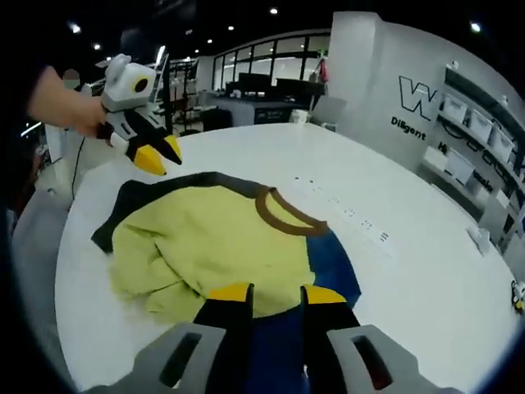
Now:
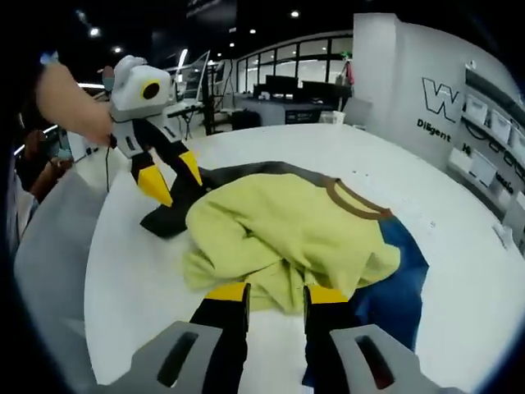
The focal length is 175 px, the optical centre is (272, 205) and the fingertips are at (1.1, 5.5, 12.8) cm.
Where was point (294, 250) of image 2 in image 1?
[191, 274]
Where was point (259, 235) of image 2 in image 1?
[165, 257]
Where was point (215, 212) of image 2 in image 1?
[131, 233]
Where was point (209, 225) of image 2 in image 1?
[125, 246]
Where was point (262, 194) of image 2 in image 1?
[184, 210]
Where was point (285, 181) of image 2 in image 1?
[211, 195]
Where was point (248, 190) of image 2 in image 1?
[171, 206]
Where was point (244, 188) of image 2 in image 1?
[168, 204]
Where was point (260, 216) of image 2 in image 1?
[178, 233]
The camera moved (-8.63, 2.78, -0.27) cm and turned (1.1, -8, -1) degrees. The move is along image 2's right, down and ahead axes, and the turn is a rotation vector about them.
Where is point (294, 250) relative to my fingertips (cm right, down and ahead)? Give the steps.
Match in image 1: (191, 274)
Lens distortion: too large to triangulate
Depth by eye ≈ 16.3 cm
Right of the camera = (x − centre x) × depth ÷ focal length = (294 − 272) × 16.3 ÷ 175 = 2.0 cm
Down from the camera = (y − centre y) × depth ÷ focal length = (250 − 205) × 16.3 ÷ 175 = 4.2 cm
From the fingertips = (right, down, depth) − fingertips = (2.0, 4.2, 16.3) − (1.1, 5.5, 12.8) = (0.9, -1.3, 3.5) cm
If I closed now, would that point be between the fingertips? no
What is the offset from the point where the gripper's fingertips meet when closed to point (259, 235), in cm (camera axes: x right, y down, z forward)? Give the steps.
Match in image 1: (165, 257)
Lens distortion: too large to triangulate
Depth by eye ≈ 18.4 cm
Right of the camera = (x − centre x) × depth ÷ focal length = (259 − 272) × 18.4 ÷ 175 = -1.4 cm
Down from the camera = (y − centre y) × depth ÷ focal length = (235 − 205) × 18.4 ÷ 175 = 3.2 cm
From the fingertips = (right, down, depth) − fingertips = (-1.4, 3.2, 18.4) − (1.1, 5.5, 12.8) = (-2.5, -2.3, 5.6) cm
If I closed now, would that point be between the fingertips? no
